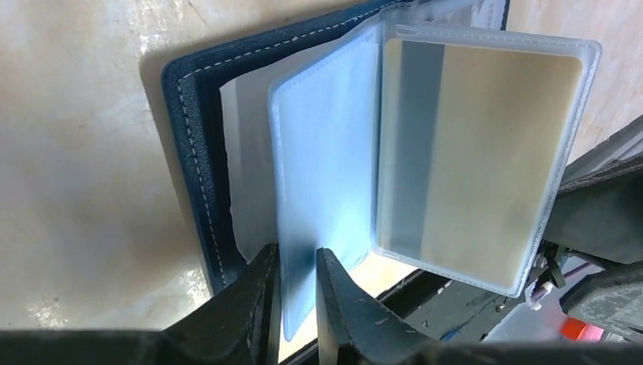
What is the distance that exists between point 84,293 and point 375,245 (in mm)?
109

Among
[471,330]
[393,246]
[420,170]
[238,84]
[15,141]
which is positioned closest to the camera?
[15,141]

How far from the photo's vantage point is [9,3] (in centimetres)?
7.7

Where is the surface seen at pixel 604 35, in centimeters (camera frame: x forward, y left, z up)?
(29.9, -18.7, 9.7)

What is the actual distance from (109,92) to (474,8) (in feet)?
0.439

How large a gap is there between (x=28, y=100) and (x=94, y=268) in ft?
0.151

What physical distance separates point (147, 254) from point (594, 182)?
0.141 metres

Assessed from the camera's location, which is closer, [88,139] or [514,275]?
[88,139]

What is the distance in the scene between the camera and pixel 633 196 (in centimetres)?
14.7

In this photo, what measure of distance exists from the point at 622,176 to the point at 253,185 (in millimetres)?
118

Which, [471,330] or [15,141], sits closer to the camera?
[15,141]

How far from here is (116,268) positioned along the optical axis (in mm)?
113

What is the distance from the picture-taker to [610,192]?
146mm

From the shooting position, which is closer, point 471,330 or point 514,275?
point 514,275

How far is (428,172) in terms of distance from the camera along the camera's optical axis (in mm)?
148

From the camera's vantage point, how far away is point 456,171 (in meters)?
0.142

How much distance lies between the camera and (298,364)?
8.39 inches

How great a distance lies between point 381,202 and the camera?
0.541 ft

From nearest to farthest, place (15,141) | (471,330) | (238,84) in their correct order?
(15,141), (238,84), (471,330)

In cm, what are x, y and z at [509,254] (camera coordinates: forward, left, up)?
(14.6, -6.2, -2.4)

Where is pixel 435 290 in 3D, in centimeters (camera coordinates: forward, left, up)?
(28.3, -7.4, -7.0)

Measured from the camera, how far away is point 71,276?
0.105 meters
